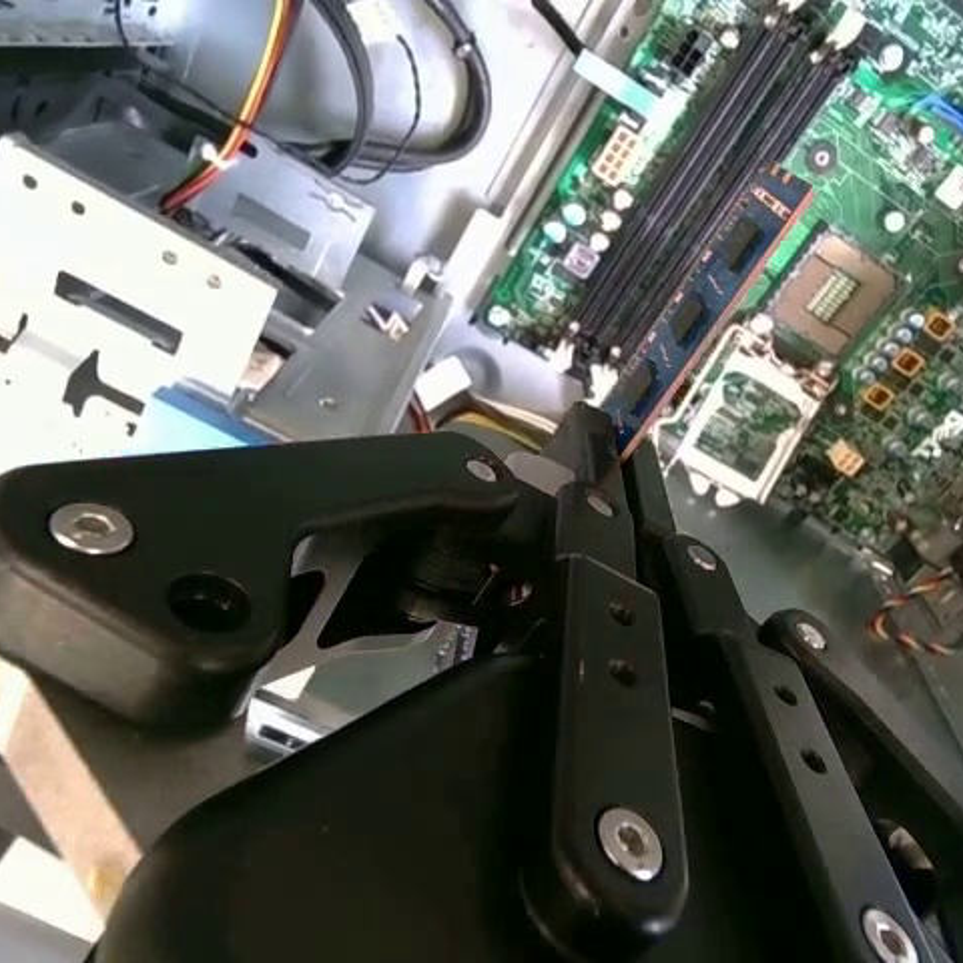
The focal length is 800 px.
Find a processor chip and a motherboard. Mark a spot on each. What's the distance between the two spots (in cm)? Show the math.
Processor chip: pixel (837, 291), depth ≈ 32.3 cm
Motherboard: pixel (889, 239), depth ≈ 31.3 cm
Gap in the image plane ≈ 2.6 cm
Depth gap = 32.3 - 31.3 = 1.0 cm
Distance = √(gap in the image plane² + depth gap²) = √(2.6² + 1.0²) = 2.8 cm
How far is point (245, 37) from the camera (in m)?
0.288
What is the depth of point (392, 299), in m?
0.307
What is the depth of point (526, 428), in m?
0.355
